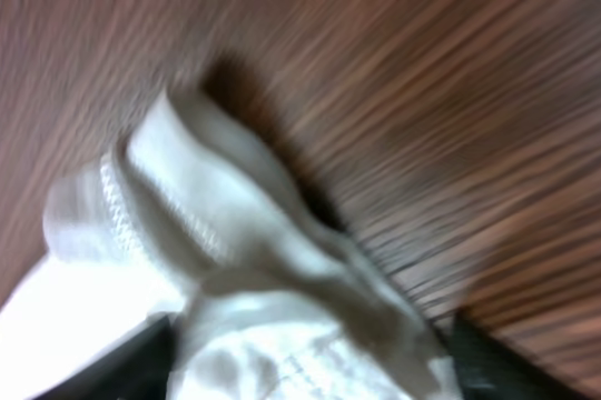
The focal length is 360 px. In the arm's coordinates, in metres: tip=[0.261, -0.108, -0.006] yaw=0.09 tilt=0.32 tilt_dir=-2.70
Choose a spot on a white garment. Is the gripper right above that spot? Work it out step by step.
White garment: pixel (185, 235)
Going straight down, the gripper lands at: (320, 331)
Error right in the picture ≈ -0.029 m
Error up in the picture ≈ 0.030 m
Picture right, in the arm's axes = (cos(yaw), sin(yaw)) = (cos(0.09), sin(0.09)) = (0.996, 0.090)
Picture up, in the arm's axes = (-sin(yaw), cos(yaw)) = (-0.090, 0.996)
Move = error right × picture right + error up × picture up = -0.029 × (0.996, 0.090) + 0.030 × (-0.090, 0.996) = (-0.032, 0.027) m
Target = tip + move = (0.261, -0.108) + (-0.032, 0.027) = (0.229, -0.081) m
Length of the move = √((-0.032)² + 0.027²) = 0.042 m
Lined up (within 0.02 m)? 0.042 ≥ 0.02, so no
